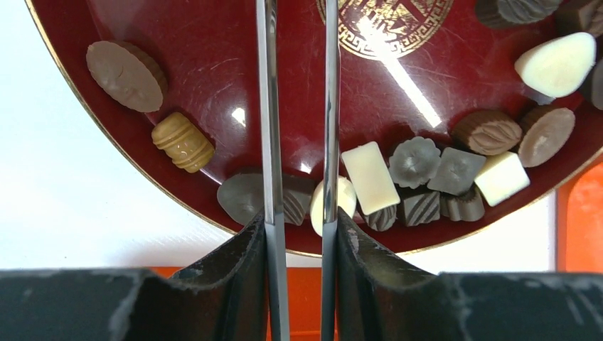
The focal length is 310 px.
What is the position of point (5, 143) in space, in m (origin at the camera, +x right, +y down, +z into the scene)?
(-0.167, -0.016, 0.169)

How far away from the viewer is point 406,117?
176 mm

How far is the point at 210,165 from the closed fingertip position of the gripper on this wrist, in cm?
6.4

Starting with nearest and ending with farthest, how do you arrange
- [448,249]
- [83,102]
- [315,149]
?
[83,102], [315,149], [448,249]

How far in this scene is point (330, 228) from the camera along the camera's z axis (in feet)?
0.377

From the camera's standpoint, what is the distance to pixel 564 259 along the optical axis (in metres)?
0.238

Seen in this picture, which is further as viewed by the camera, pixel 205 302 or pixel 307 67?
pixel 307 67

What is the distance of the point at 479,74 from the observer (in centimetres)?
16.8

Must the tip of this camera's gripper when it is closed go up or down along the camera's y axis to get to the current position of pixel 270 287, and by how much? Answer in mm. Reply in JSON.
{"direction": "down", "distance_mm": 23}

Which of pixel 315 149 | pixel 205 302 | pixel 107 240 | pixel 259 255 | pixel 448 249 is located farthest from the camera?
pixel 448 249

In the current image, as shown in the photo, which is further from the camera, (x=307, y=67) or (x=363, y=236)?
(x=307, y=67)

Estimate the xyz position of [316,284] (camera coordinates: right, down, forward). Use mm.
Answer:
(7, 78, 212)

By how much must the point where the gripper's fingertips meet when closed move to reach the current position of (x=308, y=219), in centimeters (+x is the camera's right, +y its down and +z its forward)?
(0.4, 1.1, 3.8)

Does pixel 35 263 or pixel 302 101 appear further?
pixel 35 263

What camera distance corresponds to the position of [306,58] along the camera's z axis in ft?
0.519

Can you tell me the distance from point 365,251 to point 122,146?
126mm

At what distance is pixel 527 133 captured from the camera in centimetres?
17.0

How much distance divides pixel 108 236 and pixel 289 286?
0.408 ft

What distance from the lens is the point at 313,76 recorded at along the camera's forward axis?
0.162 m

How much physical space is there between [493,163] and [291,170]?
0.119m

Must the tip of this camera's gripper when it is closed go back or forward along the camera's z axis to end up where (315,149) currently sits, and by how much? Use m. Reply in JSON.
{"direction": "forward", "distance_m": 0.031}

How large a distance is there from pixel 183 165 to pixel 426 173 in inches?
5.26

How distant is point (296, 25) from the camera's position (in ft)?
0.496

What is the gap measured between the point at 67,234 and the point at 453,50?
0.258m

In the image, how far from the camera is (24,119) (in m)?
0.165

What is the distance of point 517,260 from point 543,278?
25.9cm

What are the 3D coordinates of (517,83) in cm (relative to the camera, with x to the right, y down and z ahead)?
(11.9, -5.0, 17.2)
